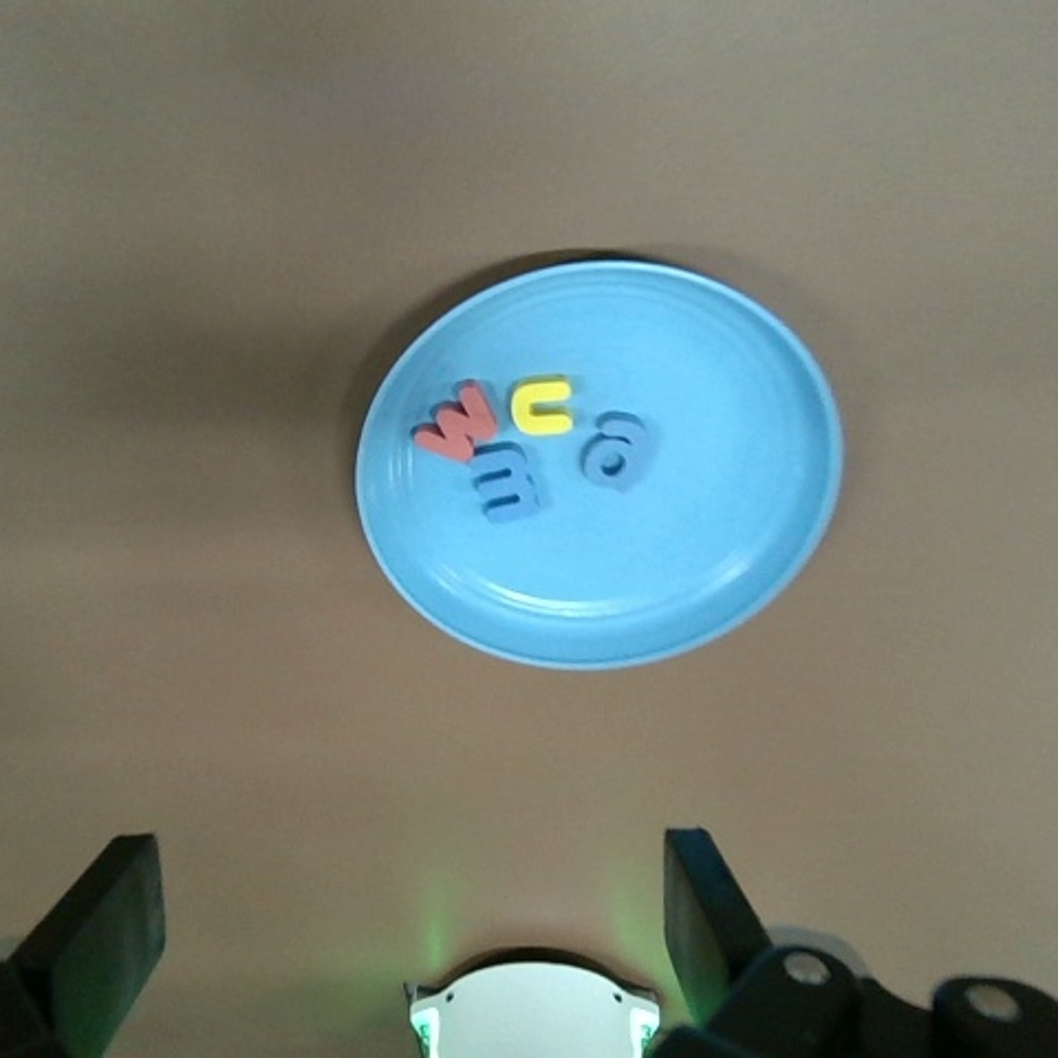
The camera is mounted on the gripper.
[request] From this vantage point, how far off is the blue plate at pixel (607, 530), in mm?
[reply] 384 mm
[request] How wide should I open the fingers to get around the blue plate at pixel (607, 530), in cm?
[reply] 19 cm
